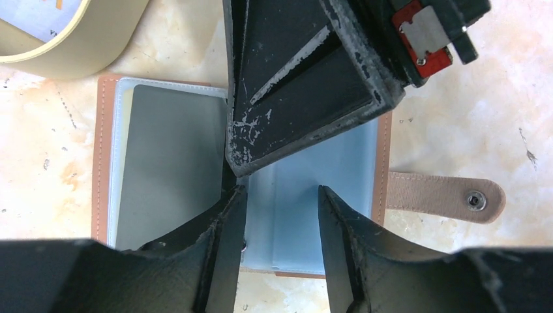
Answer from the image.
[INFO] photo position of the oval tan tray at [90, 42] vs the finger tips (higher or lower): Higher
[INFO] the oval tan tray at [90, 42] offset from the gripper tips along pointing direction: 3.9 centimeters
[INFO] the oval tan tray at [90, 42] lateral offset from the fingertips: Left 8.6 centimeters
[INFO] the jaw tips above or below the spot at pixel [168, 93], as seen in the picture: Below
